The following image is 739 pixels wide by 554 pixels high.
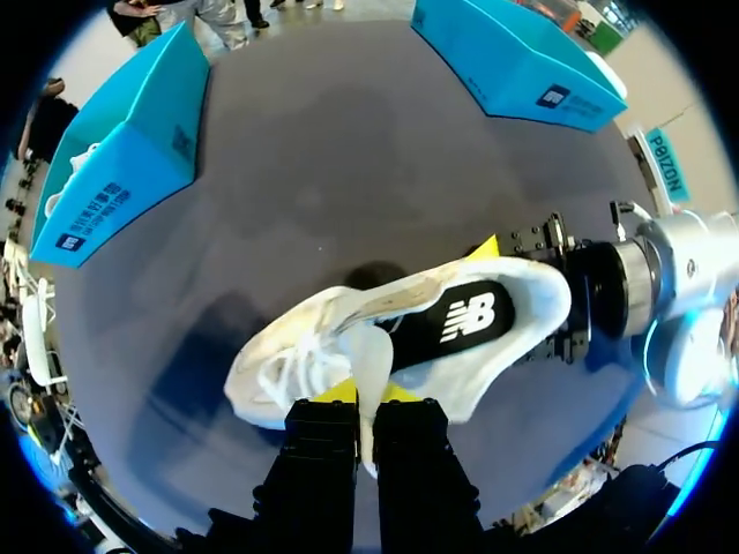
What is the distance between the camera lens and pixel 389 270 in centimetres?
23.8

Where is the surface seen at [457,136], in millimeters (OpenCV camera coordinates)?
(115, -186, 255)

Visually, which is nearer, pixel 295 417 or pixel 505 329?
pixel 295 417

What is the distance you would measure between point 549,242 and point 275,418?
26.5cm

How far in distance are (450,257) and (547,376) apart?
0.21 meters

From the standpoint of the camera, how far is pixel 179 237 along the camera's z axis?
22.7cm

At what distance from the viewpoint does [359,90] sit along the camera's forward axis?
25.4cm

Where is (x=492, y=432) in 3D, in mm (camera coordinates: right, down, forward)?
(154, 184, 230)

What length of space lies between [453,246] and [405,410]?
0.20 m

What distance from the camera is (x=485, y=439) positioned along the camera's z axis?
0.23m

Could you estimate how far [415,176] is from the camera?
9.73 inches

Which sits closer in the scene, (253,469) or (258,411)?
(258,411)

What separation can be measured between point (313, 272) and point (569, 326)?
24.6 centimetres

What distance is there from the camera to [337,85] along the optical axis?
0.831ft

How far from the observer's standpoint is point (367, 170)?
9.63 inches

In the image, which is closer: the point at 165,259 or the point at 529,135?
the point at 165,259

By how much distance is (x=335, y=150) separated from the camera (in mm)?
245

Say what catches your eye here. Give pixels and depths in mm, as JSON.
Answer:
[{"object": "black insole", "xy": [456, 324], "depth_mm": 198}]
